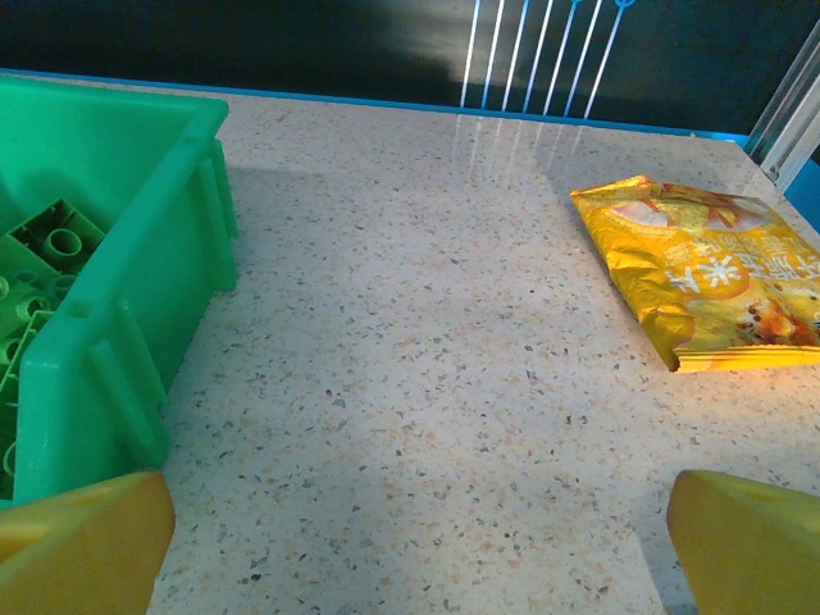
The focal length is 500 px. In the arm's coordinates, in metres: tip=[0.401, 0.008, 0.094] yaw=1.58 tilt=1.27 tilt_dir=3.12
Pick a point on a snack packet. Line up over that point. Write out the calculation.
Snack packet: pixel (704, 270)
Spot straight below the gripper: below the picture
Gap right in the picture ≈ 0.150 m
Gap up in the picture ≈ 0.151 m
Picture right, in the arm's axes = (cos(yaw), sin(yaw)) = (cos(1.58), sin(1.58)) = (-0.009, 1.000)
Picture up, in the arm's axes = (-sin(yaw), cos(yaw)) = (-1.000, -0.009)
Move = gap right × picture right + gap up × picture up = 0.150 × (-0.009, 1.000) + 0.151 × (-1.000, -0.009) = (-0.152, 0.149) m
Goal = tip + move = (0.401, 0.008) + (-0.152, 0.149) = (0.249, 0.157) m
Length of the move = √((-0.152)² + 0.149²) = 0.213 m
Lined up to begin with (within 0.02 m)? 0.213 ≥ 0.02, so no
